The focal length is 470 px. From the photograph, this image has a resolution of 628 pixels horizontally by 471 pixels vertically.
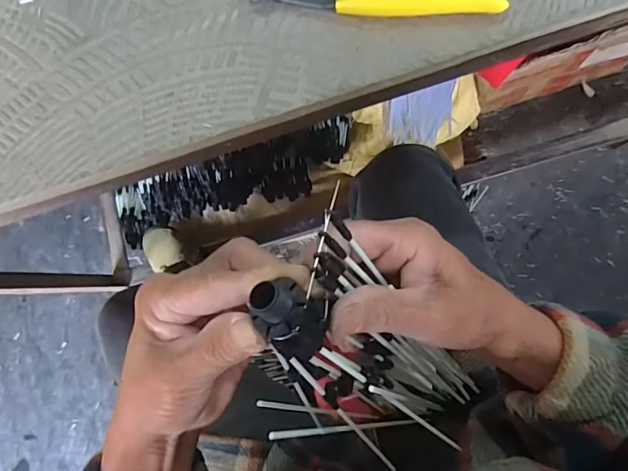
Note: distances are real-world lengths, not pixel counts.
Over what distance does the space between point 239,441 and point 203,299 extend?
314 mm

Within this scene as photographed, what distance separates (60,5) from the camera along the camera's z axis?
1.109ft

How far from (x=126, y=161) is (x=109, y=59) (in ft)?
0.247

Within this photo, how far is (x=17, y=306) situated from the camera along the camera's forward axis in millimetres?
1228

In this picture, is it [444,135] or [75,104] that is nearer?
[75,104]

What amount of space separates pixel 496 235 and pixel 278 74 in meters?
0.879

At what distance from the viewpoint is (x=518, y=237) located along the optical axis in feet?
3.460

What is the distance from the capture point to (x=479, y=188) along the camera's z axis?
104.6 cm

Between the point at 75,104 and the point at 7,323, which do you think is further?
the point at 7,323

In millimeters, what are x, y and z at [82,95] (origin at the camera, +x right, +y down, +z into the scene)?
(-161, -97, 325)

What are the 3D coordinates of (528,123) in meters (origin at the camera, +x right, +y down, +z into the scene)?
(0.497, -0.262, 1.084)

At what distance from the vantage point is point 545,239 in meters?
1.040

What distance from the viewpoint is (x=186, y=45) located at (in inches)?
12.59

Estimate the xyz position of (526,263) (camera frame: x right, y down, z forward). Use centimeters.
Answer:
(47.0, 6.2, 104.6)

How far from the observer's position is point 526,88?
1.002m

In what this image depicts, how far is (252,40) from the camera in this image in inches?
12.37

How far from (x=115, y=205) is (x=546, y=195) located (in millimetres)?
951

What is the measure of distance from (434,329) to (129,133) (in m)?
0.235

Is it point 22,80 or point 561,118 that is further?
point 561,118

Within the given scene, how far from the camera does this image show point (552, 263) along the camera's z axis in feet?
3.389

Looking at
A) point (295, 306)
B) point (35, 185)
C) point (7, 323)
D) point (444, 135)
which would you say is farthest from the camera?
point (7, 323)

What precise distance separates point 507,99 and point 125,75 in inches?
36.38

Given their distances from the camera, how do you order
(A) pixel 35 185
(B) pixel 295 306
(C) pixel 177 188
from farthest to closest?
(C) pixel 177 188 > (A) pixel 35 185 > (B) pixel 295 306
